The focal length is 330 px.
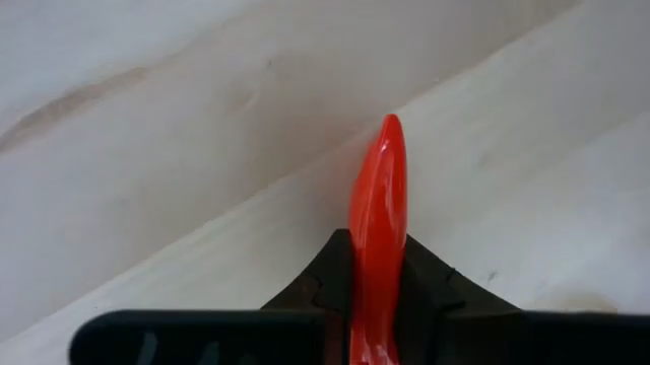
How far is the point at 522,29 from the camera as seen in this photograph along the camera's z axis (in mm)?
105

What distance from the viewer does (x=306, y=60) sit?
3.71 inches

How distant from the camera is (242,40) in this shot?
9.0 centimetres

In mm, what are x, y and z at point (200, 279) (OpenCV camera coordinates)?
(-39, 29, 101)

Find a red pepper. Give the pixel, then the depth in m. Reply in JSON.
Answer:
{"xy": [378, 233], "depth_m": 0.085}

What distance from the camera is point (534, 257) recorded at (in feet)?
0.404

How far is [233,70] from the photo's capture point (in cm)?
9.1

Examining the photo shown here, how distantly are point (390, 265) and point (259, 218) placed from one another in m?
0.043

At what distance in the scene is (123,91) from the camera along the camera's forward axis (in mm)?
87

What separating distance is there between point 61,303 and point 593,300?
191 mm

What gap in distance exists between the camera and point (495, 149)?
11.1 cm

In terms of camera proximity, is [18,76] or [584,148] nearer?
[18,76]

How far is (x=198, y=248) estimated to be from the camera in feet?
0.325

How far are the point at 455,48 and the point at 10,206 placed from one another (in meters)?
0.135

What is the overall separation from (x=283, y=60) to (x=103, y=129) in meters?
0.053

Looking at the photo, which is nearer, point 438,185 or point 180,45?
point 180,45

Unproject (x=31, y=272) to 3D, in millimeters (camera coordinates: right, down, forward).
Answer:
(-83, 24, 92)

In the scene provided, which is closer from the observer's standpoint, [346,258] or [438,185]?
[346,258]
